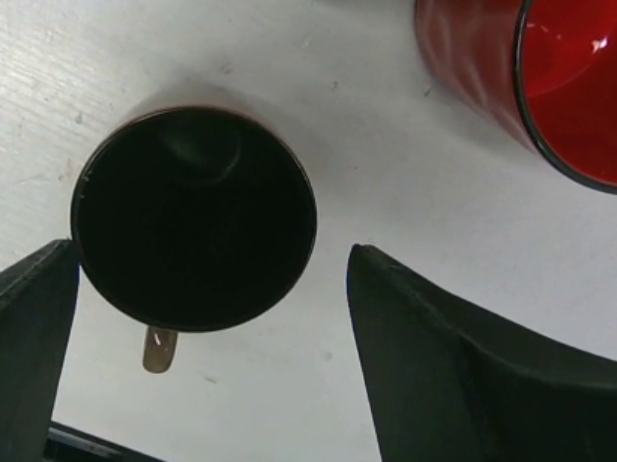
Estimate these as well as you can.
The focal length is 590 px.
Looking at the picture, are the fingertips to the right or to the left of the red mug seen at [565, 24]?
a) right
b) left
b

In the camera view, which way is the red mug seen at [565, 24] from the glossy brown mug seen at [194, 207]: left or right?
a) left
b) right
b

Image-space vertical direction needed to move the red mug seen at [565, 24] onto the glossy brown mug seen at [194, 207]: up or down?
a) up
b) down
b

